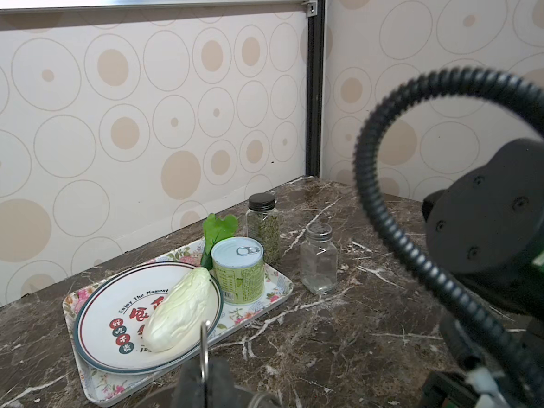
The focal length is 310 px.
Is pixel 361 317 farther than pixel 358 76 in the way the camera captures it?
No

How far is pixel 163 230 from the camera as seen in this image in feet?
2.189

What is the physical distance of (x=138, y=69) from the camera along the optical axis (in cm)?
54.8

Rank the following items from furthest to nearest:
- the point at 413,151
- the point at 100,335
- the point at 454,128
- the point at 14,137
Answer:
the point at 413,151 > the point at 454,128 > the point at 14,137 > the point at 100,335

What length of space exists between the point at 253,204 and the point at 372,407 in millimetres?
280

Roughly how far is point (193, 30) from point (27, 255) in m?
0.519

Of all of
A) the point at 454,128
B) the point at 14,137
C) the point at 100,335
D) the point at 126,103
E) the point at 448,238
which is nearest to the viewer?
the point at 448,238

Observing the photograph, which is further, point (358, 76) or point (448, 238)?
point (358, 76)

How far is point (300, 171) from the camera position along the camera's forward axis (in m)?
0.969

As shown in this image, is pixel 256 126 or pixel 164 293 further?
pixel 256 126

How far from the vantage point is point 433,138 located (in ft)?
2.511

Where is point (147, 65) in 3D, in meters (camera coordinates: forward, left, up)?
(0.560, 0.242, 0.250)

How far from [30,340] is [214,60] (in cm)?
59.4

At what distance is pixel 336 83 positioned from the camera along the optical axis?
87.3cm

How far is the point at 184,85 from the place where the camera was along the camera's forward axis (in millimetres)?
629

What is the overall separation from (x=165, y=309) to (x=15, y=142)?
1.187ft

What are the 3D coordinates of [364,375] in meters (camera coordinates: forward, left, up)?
(0.360, -0.092, -0.169)

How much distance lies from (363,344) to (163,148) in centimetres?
48.2

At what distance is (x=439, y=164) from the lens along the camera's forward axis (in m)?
0.773

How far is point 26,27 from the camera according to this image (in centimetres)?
40.3

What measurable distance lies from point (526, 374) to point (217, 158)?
672 mm

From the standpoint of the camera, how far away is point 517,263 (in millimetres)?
148

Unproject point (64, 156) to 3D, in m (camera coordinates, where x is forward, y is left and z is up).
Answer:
(0.483, 0.367, 0.080)
